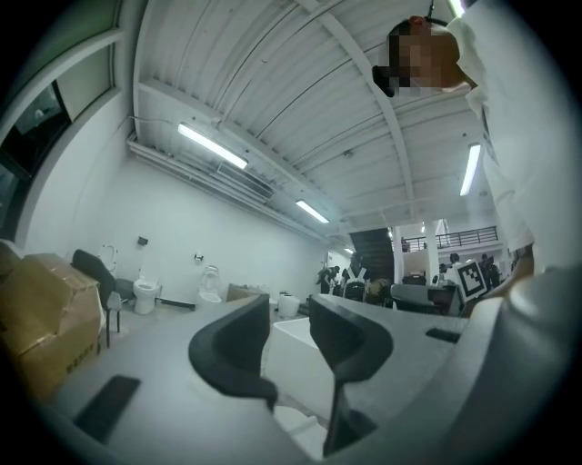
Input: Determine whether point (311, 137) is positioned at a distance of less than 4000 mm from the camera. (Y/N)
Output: Y.
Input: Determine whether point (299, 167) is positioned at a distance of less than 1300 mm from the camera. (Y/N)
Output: N.
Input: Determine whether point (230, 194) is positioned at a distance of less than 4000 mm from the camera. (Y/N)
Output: Y.
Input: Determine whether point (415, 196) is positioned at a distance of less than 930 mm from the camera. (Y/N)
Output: N.
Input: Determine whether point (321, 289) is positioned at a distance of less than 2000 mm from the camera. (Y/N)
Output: N.
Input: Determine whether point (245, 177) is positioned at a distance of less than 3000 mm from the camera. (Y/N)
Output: Y.
